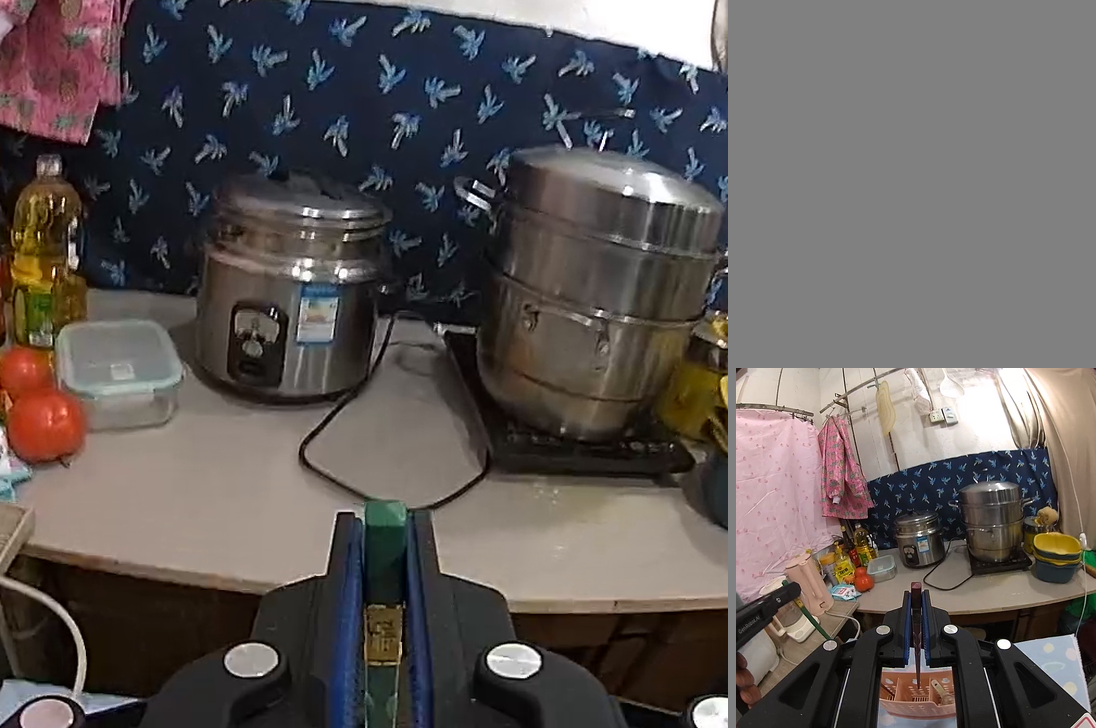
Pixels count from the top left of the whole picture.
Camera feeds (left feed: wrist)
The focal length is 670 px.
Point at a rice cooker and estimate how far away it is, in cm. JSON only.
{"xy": [298, 292], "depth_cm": 77.8}
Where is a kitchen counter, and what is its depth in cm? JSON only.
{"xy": [273, 510], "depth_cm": 65.8}
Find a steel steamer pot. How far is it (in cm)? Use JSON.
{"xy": [600, 292], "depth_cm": 70.3}
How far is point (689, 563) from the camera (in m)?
0.662
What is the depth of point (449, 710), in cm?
7.1
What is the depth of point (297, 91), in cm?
94.9
